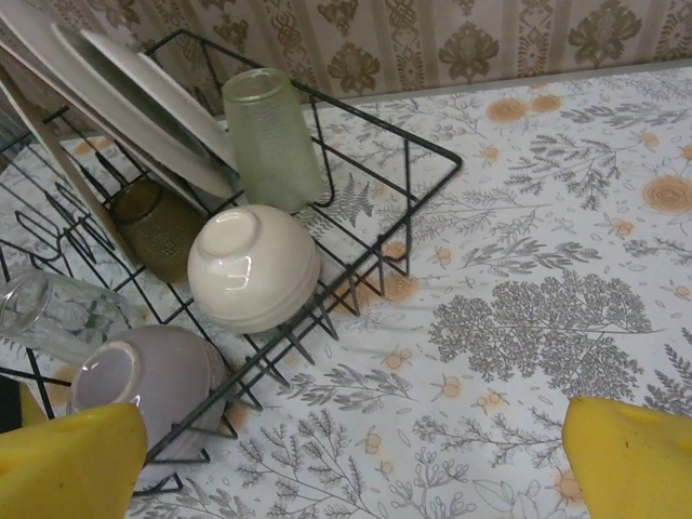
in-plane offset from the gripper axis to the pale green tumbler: left: 6.5 centimeters and up: 1.2 centimeters
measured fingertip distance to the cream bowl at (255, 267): 22.6 centimeters
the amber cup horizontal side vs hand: left
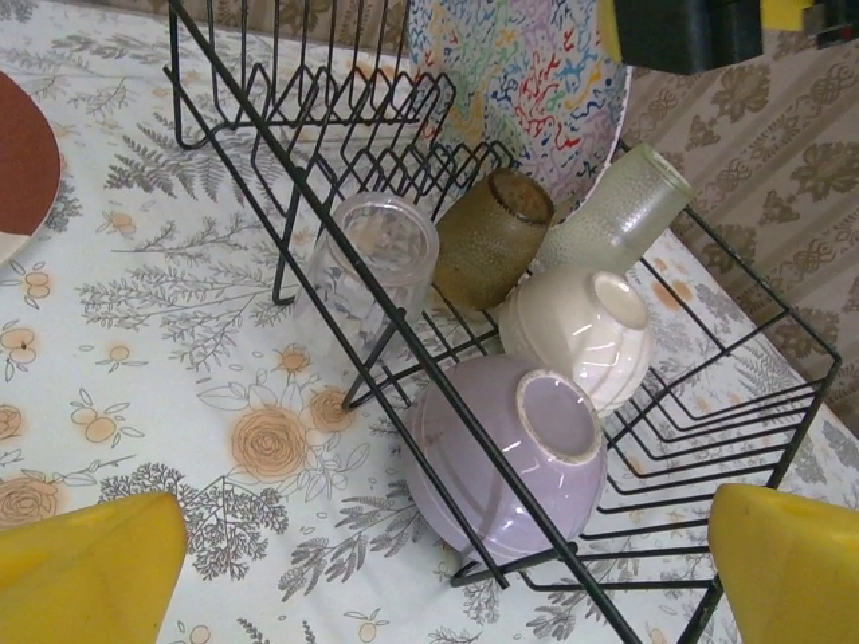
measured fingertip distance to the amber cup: 25.4 centimeters
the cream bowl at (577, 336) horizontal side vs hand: right
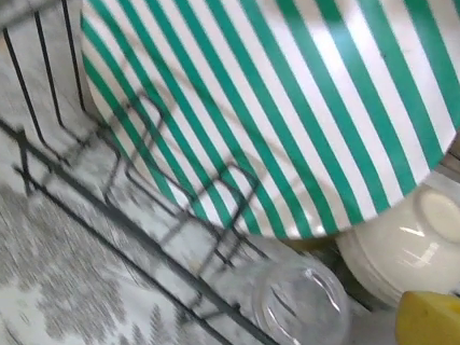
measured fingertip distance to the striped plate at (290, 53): 19.8 centimeters
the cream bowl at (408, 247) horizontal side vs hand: right
